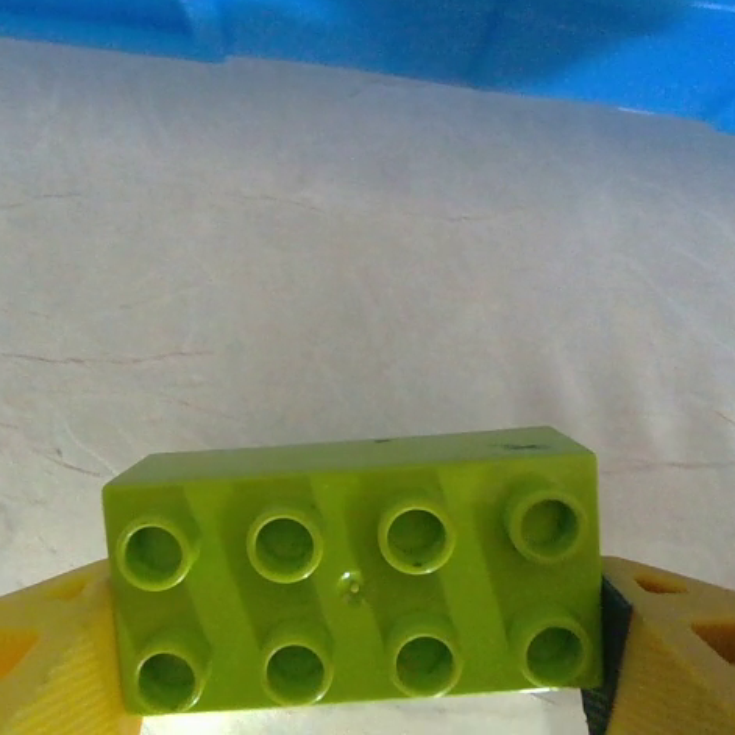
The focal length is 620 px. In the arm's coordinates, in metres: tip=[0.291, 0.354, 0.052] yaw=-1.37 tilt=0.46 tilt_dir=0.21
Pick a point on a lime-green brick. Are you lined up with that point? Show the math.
Lime-green brick: pixel (355, 587)
Going straight down, the gripper lands at: (364, 593)
Offset right in the image ≈ -0.002 m
Offset up in the image ≈ 0.007 m
Image right, in the arm's axes = (cos(yaw), sin(yaw)) = (cos(-1.37), sin(-1.37)) = (0.199, -0.980)
Image up, in the arm's axes = (-sin(yaw), cos(yaw)) = (0.980, 0.199)
Move = offset right × image right + offset up × image up = -0.002 × (0.199, -0.980) + 0.007 × (0.980, 0.199) = (0.006, 0.003) m
Target = tip + move = (0.291, 0.354) + (0.006, 0.003) = (0.297, 0.357) m
Distance to move = √(0.006² + 0.003²) = 0.007 m
Lined up (within 0.02 m)? 0.007 < 0.02, so yes
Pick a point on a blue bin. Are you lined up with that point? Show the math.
Blue bin: pixel (487, 49)
Going straight down, the gripper lands at: (364, 593)
Offset right in the image ≈ 0.022 m
Offset up in the image ≈ 0.088 m
Image right, in the arm's axes = (cos(yaw), sin(yaw)) = (cos(-1.37), sin(-1.37)) = (0.199, -0.980)
Image up, in the arm's axes = (-sin(yaw), cos(yaw)) = (0.980, 0.199)
Move = offset right × image right + offset up × image up = 0.022 × (0.199, -0.980) + 0.088 × (0.980, 0.199) = (0.091, -0.004) m
Target = tip + move = (0.291, 0.354) + (0.091, -0.004) = (0.382, 0.350) m
Distance to move = √(0.091² + (-0.004)²) = 0.091 m
Lined up (within 0.02 m)? 0.091 ≥ 0.02, so no
